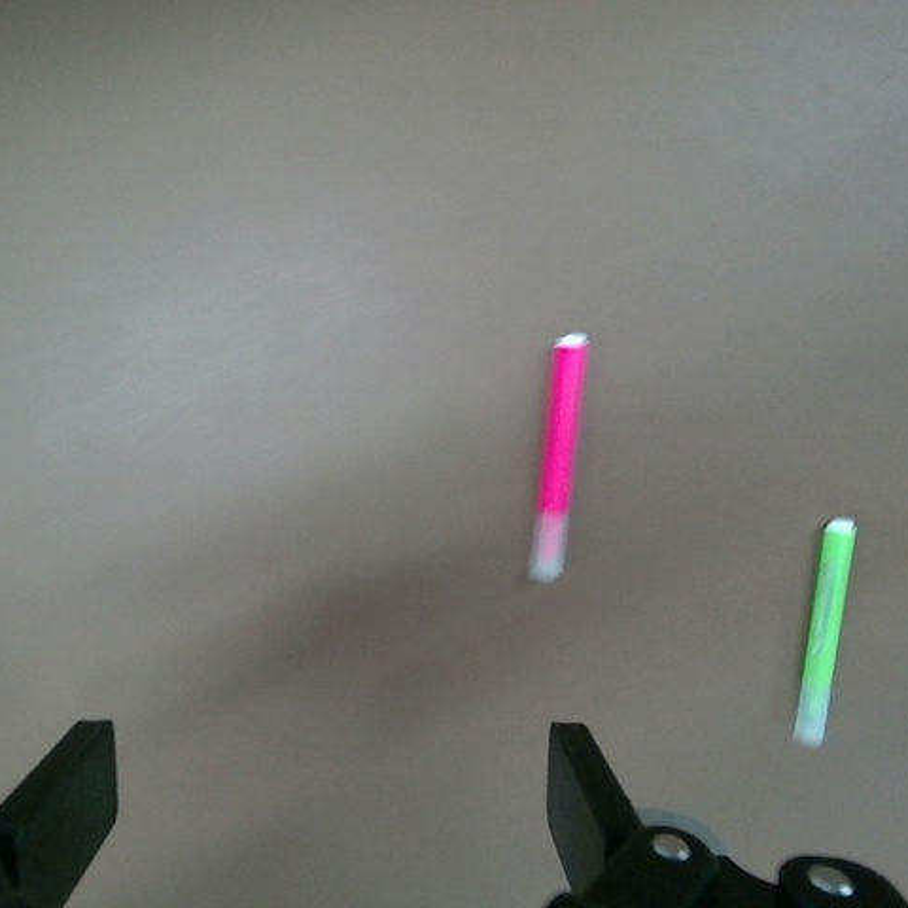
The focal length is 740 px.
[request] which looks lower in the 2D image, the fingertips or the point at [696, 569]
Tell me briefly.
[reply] The fingertips are lower in the 2D image.
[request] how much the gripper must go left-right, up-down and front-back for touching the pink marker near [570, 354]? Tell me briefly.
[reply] 11.3 centimetres right, 10.0 centimetres up and 24.5 centimetres forward to reach the pink marker near [570, 354].
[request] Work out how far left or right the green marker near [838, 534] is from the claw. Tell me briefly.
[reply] Should be 27.9 centimetres right.
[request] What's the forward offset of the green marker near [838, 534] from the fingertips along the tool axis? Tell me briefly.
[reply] About 26.4 centimetres, forward only.
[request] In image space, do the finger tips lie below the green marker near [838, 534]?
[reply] Yes.
